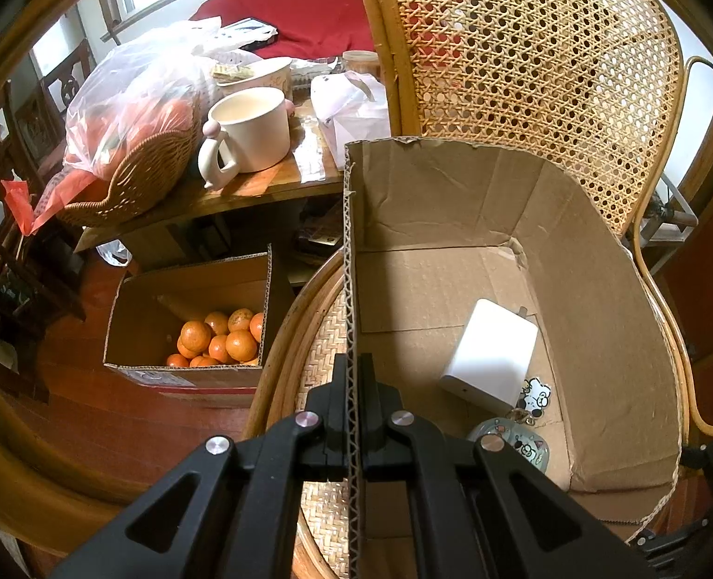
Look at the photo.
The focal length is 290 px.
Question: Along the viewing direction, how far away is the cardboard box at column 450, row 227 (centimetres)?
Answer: 22.3 centimetres

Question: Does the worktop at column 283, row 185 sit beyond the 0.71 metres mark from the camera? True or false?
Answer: false

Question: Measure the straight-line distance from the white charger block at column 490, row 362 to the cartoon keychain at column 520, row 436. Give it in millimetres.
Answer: 51 millimetres

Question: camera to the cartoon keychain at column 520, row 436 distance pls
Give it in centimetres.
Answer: 13.1 centimetres

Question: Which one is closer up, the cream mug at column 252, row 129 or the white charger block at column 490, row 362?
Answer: the white charger block

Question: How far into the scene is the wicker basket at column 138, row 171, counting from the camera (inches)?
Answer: 8.8 inches

